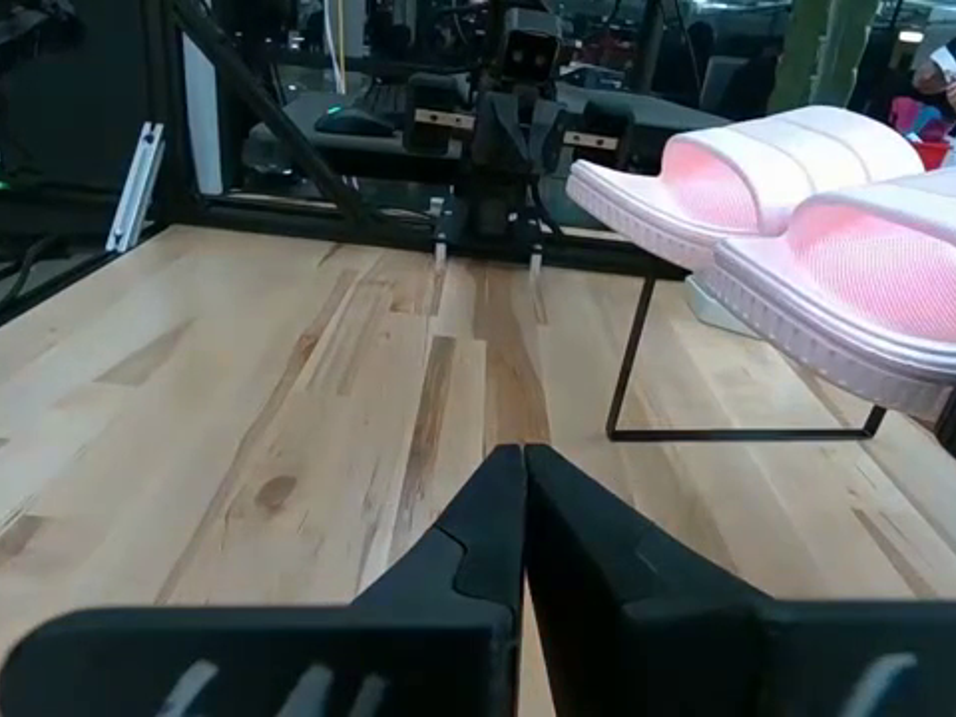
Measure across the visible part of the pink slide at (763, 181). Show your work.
Physical span: about 13.4 cm
Edges: (607, 223), (909, 143)
Span in the image = sqrt((909 - 607)^2 + (223 - 143)^2) = 312 px
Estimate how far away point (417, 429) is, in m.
0.414
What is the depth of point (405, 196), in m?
0.765
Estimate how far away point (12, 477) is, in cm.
32.9
